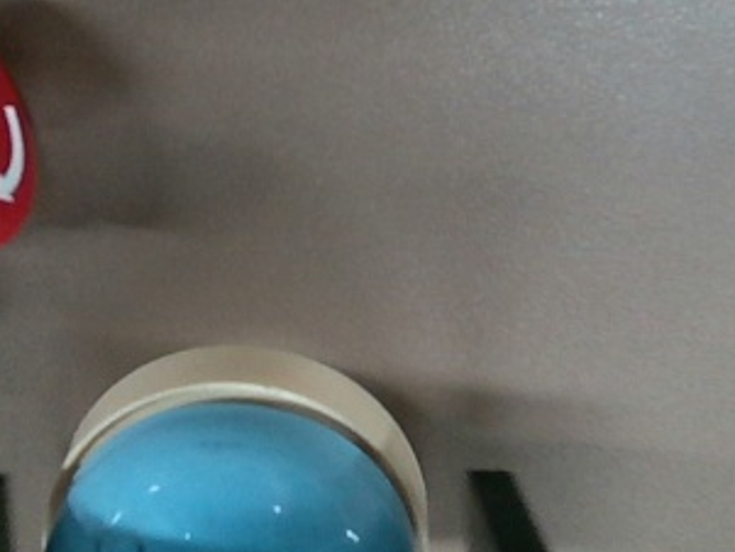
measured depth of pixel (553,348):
15.9 centimetres
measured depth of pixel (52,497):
15.4 centimetres
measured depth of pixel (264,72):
14.1 centimetres
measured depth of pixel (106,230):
15.0 centimetres
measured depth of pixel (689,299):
15.6 centimetres
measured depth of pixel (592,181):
14.8 centimetres
